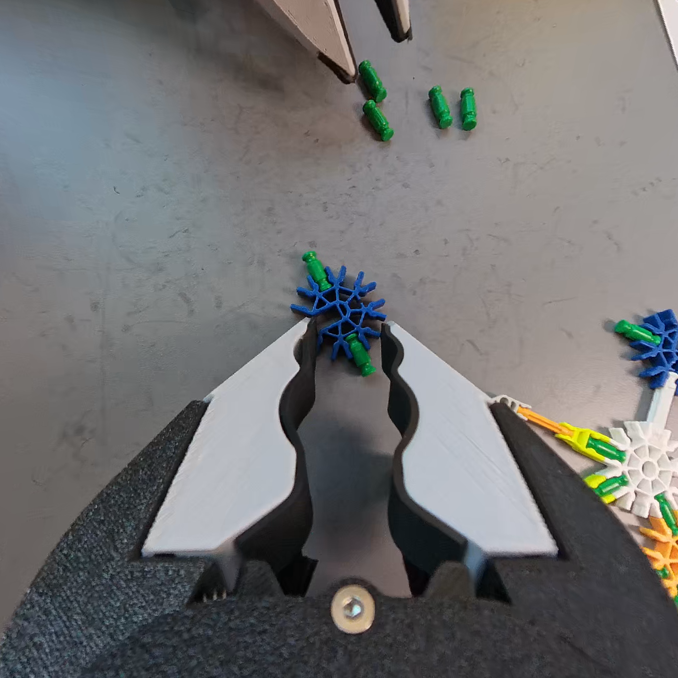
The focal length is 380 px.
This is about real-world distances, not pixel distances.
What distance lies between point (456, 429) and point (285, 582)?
97mm

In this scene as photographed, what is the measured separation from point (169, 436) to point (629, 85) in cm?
25.8

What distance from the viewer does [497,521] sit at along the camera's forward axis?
0.210 feet

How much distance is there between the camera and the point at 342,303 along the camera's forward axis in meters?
0.151

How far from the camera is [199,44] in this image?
0.596 ft

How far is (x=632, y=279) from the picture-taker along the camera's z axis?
17.0cm

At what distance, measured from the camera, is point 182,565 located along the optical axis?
59 millimetres

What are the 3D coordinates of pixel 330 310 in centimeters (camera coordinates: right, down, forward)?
(-0.3, -1.1, 15.5)

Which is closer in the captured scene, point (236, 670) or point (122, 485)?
point (236, 670)

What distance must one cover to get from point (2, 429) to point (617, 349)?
24.8cm

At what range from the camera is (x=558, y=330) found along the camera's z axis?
163 millimetres

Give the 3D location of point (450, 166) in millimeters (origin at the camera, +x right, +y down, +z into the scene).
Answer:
(51, -77, 177)

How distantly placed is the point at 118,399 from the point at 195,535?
0.101 m

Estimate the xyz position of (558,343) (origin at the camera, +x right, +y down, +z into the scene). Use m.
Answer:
(0.096, 0.003, 0.162)

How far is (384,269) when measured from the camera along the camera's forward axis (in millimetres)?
164

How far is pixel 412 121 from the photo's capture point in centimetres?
18.1

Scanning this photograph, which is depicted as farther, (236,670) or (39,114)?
(39,114)

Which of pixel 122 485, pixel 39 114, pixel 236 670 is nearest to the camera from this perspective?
pixel 236 670

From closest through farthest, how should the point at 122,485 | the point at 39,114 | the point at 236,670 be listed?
the point at 236,670 → the point at 122,485 → the point at 39,114

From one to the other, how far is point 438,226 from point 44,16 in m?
0.192

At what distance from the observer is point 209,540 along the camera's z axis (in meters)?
0.063

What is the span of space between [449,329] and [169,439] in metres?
0.117
